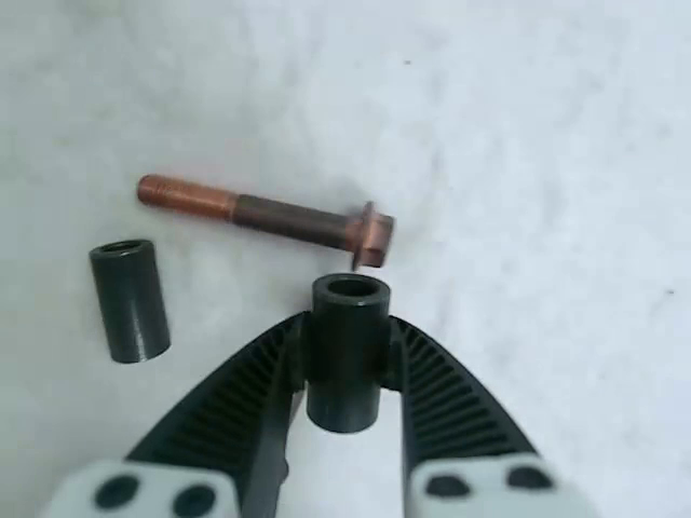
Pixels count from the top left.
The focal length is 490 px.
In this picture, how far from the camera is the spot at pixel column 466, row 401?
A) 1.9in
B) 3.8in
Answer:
B
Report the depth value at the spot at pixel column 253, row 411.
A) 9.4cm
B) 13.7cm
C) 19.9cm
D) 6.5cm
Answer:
A
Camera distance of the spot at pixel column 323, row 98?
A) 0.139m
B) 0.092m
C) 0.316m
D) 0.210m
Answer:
A
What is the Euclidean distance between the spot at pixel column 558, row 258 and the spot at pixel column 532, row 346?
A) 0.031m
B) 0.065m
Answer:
A
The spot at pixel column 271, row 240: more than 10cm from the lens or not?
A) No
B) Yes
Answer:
B
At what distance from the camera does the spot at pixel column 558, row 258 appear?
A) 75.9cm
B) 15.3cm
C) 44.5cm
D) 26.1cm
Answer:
B
